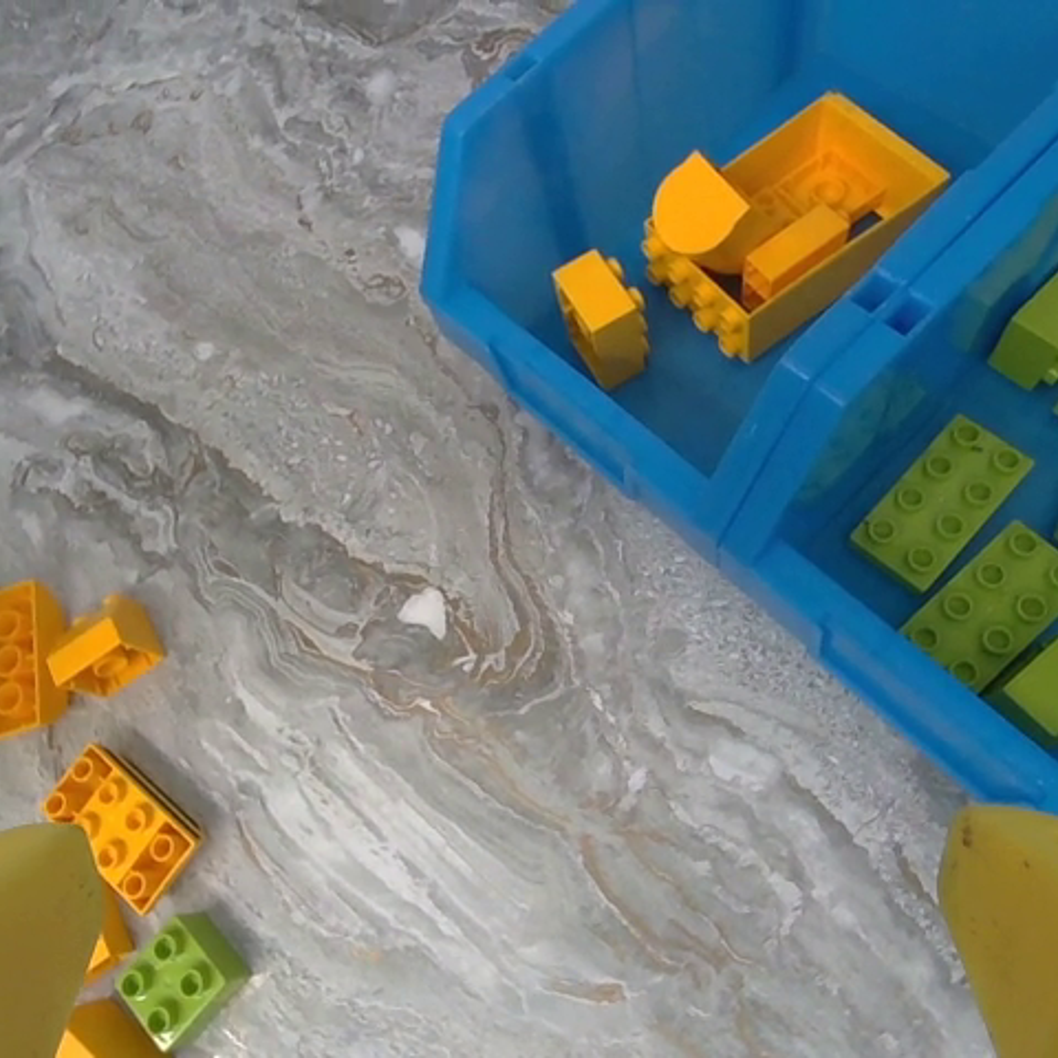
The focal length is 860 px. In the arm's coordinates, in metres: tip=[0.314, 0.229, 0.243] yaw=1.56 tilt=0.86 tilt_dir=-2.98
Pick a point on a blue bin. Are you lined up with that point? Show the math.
Blue bin: pixel (1023, 243)
Going straight down, the gripper lands at: (655, 879)
Error right in the picture ≈ 0.127 m
Error up in the picture ≈ 0.167 m
Picture right, in the arm's axes = (cos(yaw), sin(yaw)) = (cos(1.56), sin(1.56)) = (0.011, 1.000)
Picture up, in the arm's axes = (-sin(yaw), cos(yaw)) = (-1.000, 0.011)
Move = error right × picture right + error up × picture up = 0.127 × (0.011, 1.000) + 0.167 × (-1.000, 0.011) = (-0.166, 0.129) m
Goal = tip + move = (0.314, 0.229) + (-0.166, 0.129) = (0.148, 0.358) m
Length of the move = √((-0.166)² + 0.129²) = 0.210 m
Lined up (within 0.02 m)? 0.210 ≥ 0.02, so no
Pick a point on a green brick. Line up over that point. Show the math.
Green brick: pixel (964, 474)
Going straight down, the gripper lands at: (655, 879)
Error right in the picture ≈ 0.123 m
Error up in the picture ≈ 0.131 m
Picture right, in the arm's axes = (cos(yaw), sin(yaw)) = (cos(1.56), sin(1.56)) = (0.011, 1.000)
Picture up, in the arm's axes = (-sin(yaw), cos(yaw)) = (-1.000, 0.011)
Move = error right × picture right + error up × picture up = 0.123 × (0.011, 1.000) + 0.131 × (-1.000, 0.011) = (-0.130, 0.124) m
Goal = tip + move = (0.314, 0.229) + (-0.130, 0.124) = (0.184, 0.353) m
Length of the move = √((-0.130)² + 0.124²) = 0.180 m
Lined up to begin with (within 0.02 m)? 0.180 ≥ 0.02, so no
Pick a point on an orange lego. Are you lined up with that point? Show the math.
Orange lego: pixel (113, 644)
Going straight down, the gripper lands at: (655, 879)
Error right in the picture ≈ -0.201 m
Error up in the picture ≈ 0.090 m
Picture right, in the arm's axes = (cos(yaw), sin(yaw)) = (cos(1.56), sin(1.56)) = (0.011, 1.000)
Picture up, in the arm's axes = (-sin(yaw), cos(yaw)) = (-1.000, 0.011)
Move = error right × picture right + error up × picture up = -0.201 × (0.011, 1.000) + 0.090 × (-1.000, 0.011) = (-0.092, -0.200) m
Goal = tip + move = (0.314, 0.229) + (-0.092, -0.200) = (0.222, 0.029) m
Length of the move = √((-0.092)² + (-0.200)²) = 0.220 m
Lined up (within 0.02 m)? 0.220 ≥ 0.02, so no
